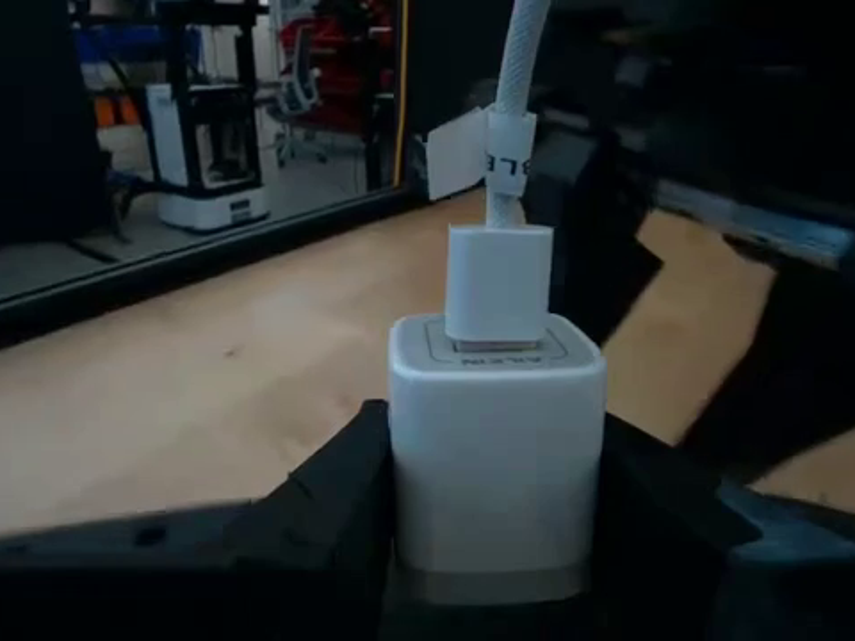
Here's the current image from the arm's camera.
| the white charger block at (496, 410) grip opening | 2.9 centimeters |
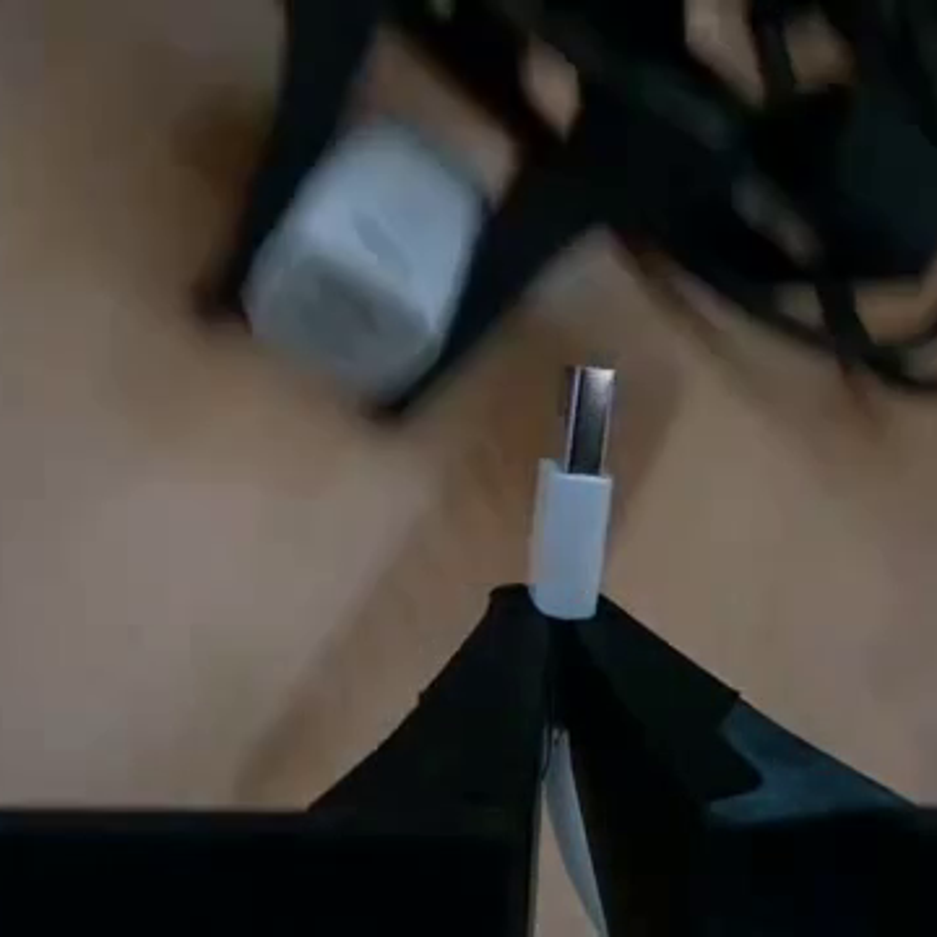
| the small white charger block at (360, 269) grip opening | 3.7 centimeters |
